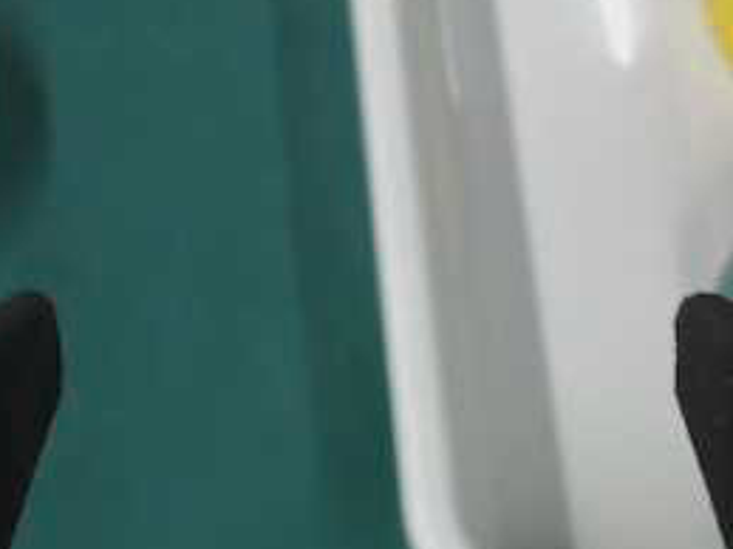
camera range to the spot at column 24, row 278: 0.391 m
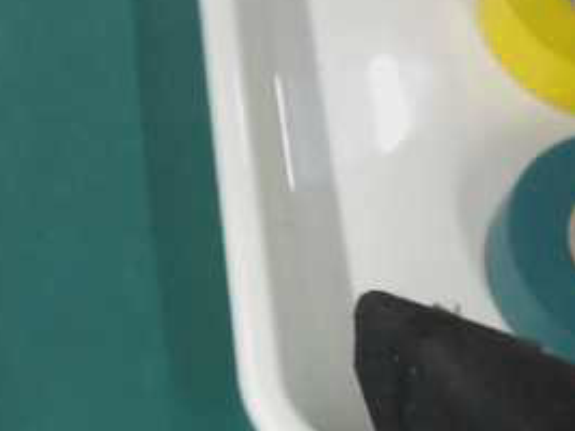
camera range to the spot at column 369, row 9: 0.429 m
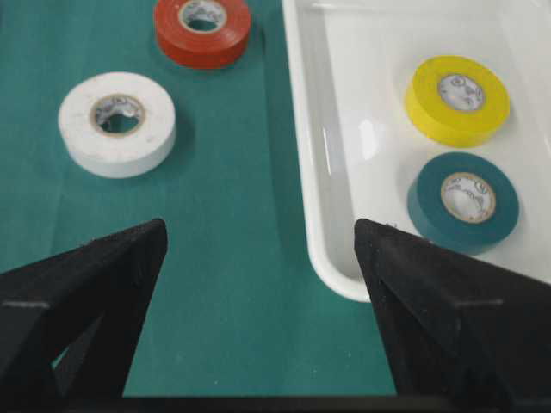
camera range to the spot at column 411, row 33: 0.459 m
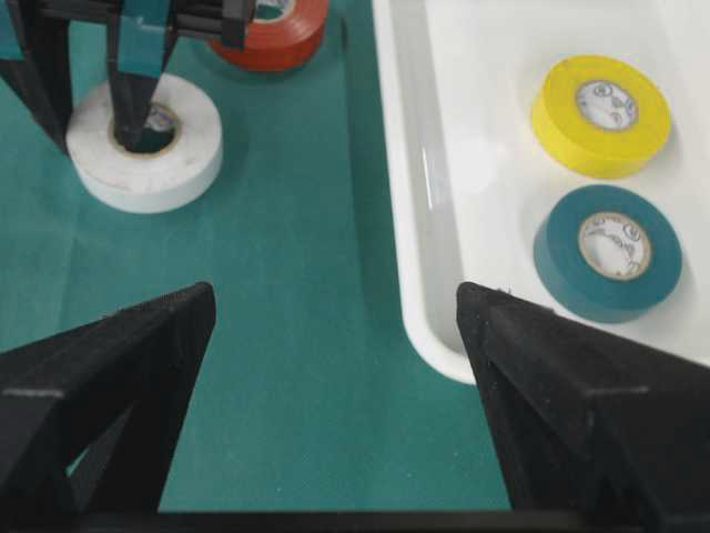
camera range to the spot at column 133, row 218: 0.356 m
